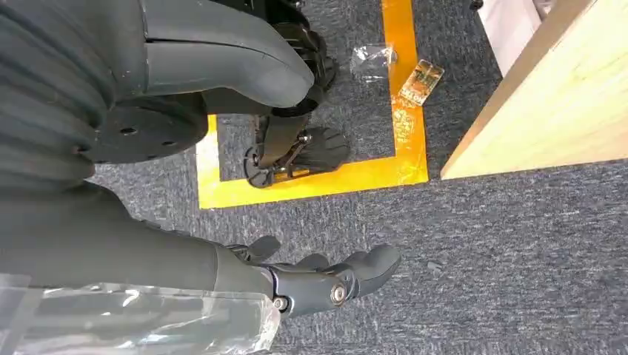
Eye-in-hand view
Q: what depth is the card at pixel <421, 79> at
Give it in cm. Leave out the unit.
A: 65.8
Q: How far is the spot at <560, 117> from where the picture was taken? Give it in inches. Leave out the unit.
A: 9.5
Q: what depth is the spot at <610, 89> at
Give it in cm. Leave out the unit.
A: 19.1
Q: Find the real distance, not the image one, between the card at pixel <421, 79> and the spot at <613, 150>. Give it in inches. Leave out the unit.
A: 13.2
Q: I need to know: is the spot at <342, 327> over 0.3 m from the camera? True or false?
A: true
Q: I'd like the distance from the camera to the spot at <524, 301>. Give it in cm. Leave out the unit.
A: 56.9
